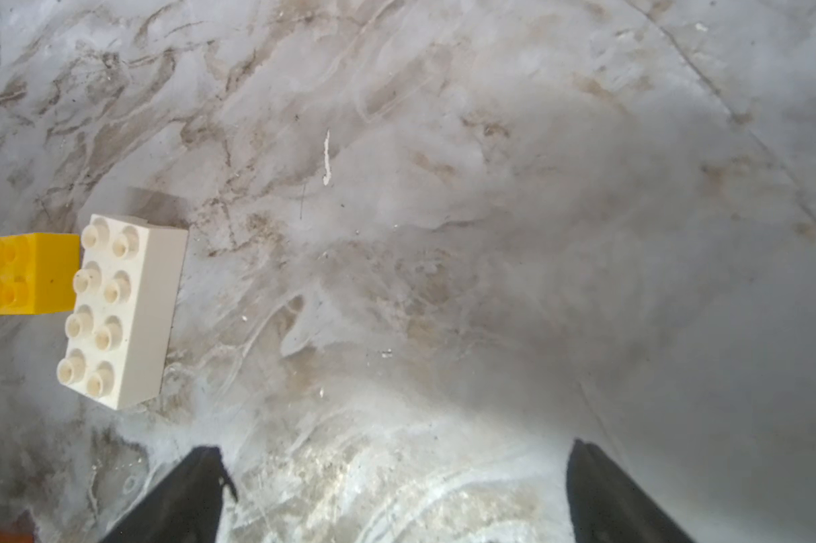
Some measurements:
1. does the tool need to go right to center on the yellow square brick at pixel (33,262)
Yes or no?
no
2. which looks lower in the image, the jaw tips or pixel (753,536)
In the image, pixel (753,536) appears lower than the jaw tips.
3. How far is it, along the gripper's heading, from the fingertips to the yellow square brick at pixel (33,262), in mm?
Around 95 mm forward.
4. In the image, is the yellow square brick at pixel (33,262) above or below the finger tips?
In the image, the yellow square brick at pixel (33,262) is above the finger tips.
